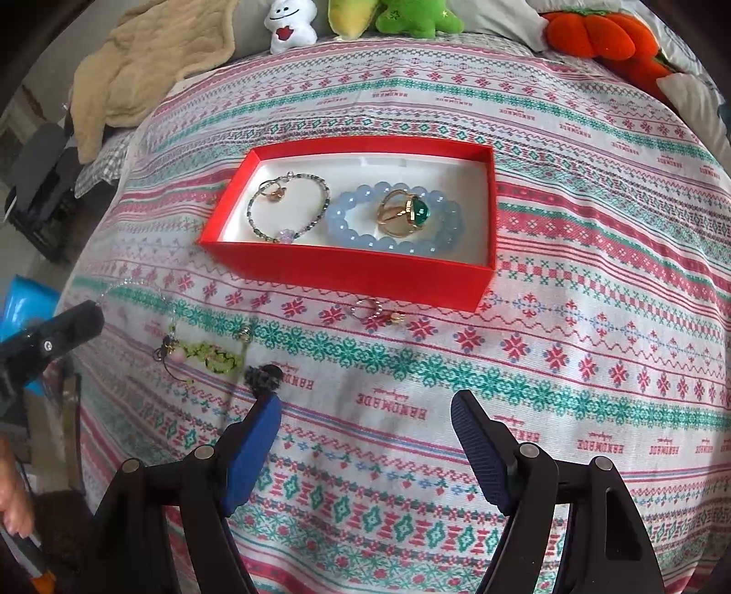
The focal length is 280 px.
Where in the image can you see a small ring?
(270,191)

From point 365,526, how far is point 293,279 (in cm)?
16.1

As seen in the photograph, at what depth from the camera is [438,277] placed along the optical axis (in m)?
0.14

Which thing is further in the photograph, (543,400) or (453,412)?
(543,400)

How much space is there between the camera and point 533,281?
162 millimetres

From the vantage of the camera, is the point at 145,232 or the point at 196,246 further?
the point at 145,232

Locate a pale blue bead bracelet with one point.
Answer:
(352, 233)

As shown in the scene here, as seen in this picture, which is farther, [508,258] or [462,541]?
[508,258]

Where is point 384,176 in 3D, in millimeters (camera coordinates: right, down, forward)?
(12, -96, 168)

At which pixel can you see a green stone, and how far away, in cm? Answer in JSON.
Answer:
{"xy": [420, 212], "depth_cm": 14.3}

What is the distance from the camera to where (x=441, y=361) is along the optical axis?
156 millimetres

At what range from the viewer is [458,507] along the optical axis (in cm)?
12.6

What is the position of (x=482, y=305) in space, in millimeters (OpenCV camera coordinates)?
(73, -10, 167)

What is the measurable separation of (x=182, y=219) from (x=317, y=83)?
0.821 feet

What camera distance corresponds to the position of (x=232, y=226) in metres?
0.18

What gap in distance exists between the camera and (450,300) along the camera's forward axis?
0.517 ft

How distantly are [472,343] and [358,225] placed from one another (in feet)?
0.32

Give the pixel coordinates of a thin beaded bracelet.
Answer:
(319, 192)

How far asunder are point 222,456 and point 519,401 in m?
0.15

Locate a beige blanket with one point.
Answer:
(151, 68)

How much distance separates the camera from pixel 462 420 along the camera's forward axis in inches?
3.97

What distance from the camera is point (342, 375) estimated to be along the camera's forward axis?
168 millimetres

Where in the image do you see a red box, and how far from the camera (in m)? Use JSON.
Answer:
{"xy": [352, 270], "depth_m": 0.152}
